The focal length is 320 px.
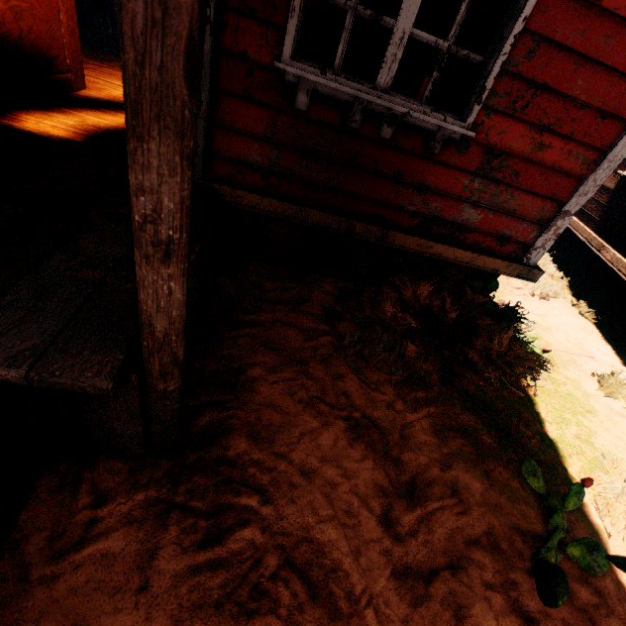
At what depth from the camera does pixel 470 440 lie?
2144mm

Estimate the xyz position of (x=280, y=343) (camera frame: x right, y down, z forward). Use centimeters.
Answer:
(-24, 23, 237)

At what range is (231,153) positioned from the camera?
7.91 ft

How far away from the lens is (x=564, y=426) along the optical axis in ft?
8.34

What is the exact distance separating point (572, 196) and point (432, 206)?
3.91 ft

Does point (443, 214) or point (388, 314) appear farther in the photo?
point (443, 214)

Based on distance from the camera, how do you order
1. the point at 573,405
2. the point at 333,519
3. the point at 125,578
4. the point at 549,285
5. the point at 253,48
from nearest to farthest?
the point at 125,578, the point at 333,519, the point at 253,48, the point at 573,405, the point at 549,285

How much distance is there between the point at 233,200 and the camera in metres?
2.54

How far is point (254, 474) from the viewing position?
1622 millimetres

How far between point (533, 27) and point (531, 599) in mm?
3252

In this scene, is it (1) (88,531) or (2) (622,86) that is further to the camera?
(2) (622,86)

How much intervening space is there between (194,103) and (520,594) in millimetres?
2368

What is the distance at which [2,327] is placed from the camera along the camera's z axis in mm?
1101

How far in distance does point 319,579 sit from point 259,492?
0.45 metres

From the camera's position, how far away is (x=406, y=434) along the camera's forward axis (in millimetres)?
2045

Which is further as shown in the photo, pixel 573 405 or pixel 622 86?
pixel 573 405

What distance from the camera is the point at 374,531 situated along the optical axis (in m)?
1.57

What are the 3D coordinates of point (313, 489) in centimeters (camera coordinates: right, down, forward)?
(0, 90, 162)

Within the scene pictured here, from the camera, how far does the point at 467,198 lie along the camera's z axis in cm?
271

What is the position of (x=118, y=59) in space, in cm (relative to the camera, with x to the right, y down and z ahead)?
(-336, -436, 547)

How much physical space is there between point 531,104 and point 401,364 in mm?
2109

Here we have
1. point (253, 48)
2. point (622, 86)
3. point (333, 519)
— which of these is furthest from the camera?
point (622, 86)

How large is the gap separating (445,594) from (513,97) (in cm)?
305
